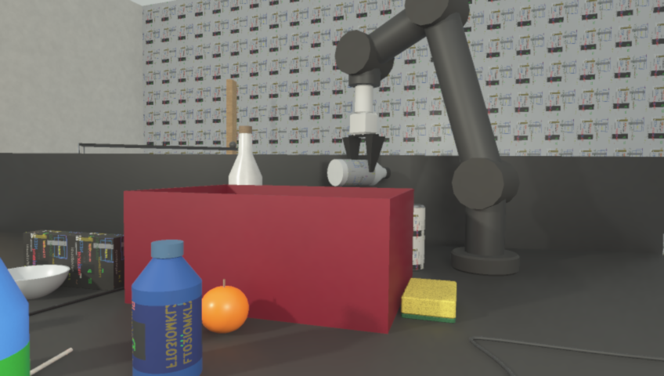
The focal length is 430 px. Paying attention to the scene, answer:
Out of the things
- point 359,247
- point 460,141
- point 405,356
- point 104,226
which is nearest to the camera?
point 405,356

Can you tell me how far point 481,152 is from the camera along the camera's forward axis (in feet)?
2.856

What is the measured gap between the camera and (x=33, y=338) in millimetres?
520

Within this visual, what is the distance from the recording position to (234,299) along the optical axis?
529 mm

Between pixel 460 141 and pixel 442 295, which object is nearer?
pixel 442 295

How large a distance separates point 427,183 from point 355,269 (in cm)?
66.9

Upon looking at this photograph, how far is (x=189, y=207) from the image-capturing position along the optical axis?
2.025 feet

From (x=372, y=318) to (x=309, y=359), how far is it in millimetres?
112

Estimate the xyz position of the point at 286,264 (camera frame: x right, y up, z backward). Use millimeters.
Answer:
(-60, -102, -579)

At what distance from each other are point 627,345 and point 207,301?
1.658ft

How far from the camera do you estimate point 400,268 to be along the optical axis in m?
0.652

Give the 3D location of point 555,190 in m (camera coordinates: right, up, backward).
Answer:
(0.582, -0.007, -1.127)

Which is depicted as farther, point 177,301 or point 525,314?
point 525,314

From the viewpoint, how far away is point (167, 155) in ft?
4.160

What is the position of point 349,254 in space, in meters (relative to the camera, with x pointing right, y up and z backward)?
(0.023, -0.086, -0.554)

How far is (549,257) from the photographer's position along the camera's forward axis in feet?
3.393

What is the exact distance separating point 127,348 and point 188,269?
152mm

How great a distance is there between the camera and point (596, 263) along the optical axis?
97.0 centimetres

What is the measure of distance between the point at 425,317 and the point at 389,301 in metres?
0.076

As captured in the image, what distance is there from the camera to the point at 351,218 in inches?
21.71

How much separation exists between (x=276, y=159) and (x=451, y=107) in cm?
52.3

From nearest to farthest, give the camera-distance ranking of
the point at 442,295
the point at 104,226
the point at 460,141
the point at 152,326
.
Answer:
the point at 152,326, the point at 442,295, the point at 460,141, the point at 104,226
